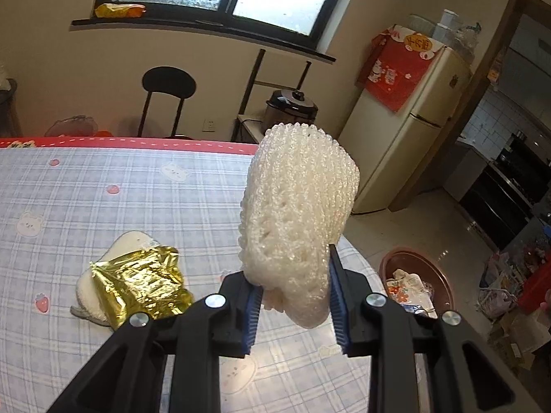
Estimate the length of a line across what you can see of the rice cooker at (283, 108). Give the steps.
True size: about 26.5 cm
Opposite edges: (265, 112), (314, 103)
Size in pixels = sqrt((314 - 265)^2 + (112 - 103)^2) = 50 px
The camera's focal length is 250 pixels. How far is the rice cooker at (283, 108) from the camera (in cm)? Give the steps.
Depth = focal length * true size / size in pixels = 250 * 26.5 / 50 = 132.5 cm
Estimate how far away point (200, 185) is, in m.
0.48
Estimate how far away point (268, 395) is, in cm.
23.8
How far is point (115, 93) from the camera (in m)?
0.98
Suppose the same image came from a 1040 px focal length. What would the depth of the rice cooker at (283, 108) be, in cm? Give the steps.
Depth = focal length * true size / size in pixels = 1040 * 26.5 / 50 = 551.2 cm
